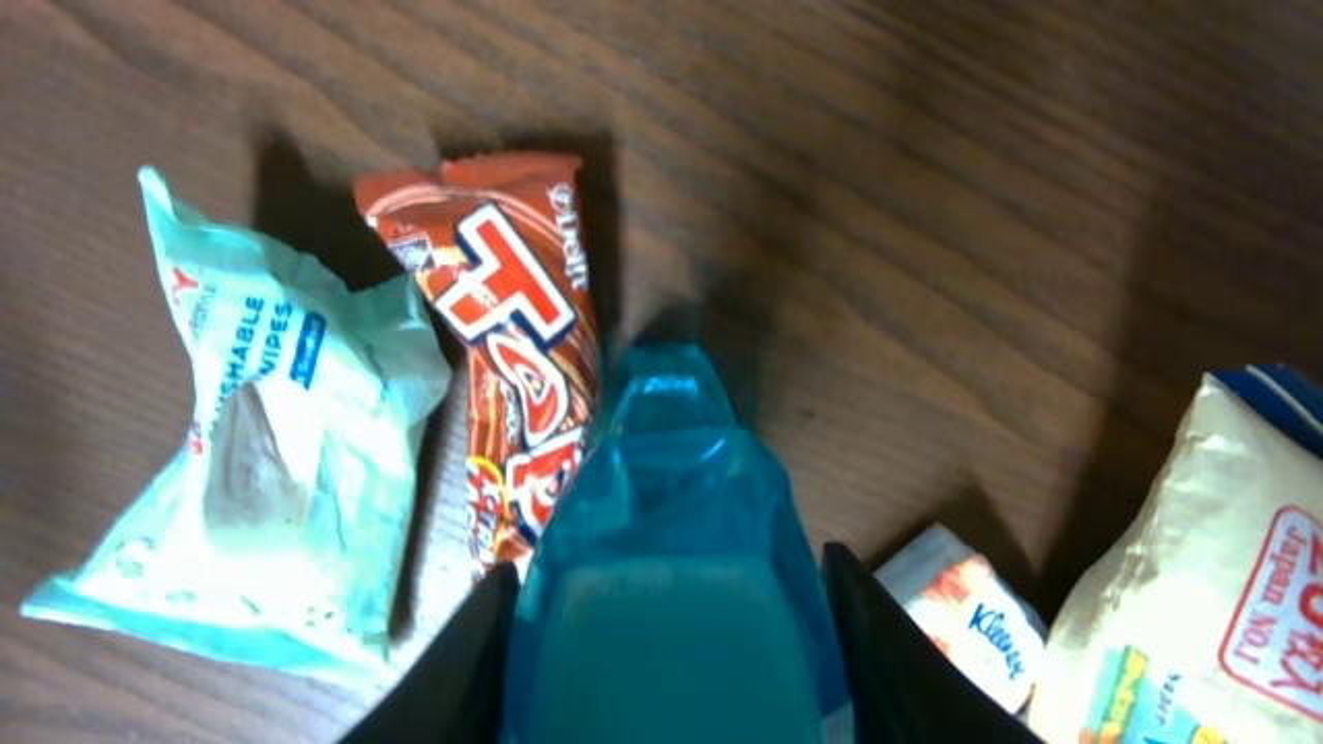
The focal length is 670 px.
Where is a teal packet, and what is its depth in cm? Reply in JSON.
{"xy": [240, 569], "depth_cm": 15.9}
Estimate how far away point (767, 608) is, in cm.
7.1
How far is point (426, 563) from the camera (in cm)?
19.6
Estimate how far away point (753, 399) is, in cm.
19.1
